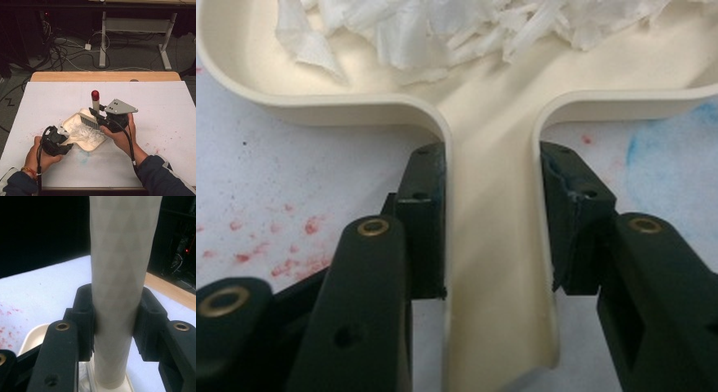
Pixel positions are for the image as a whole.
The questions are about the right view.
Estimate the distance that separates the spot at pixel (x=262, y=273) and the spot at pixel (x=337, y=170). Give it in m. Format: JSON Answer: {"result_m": 0.042}
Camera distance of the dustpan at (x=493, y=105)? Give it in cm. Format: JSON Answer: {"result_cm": 11.4}
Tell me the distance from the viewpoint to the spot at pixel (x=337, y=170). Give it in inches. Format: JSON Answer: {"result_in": 4.9}
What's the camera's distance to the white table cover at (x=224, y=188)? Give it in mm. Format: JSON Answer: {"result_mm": 125}
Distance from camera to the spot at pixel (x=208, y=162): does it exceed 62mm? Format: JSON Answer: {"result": true}
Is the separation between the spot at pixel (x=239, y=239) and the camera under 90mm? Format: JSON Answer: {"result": false}
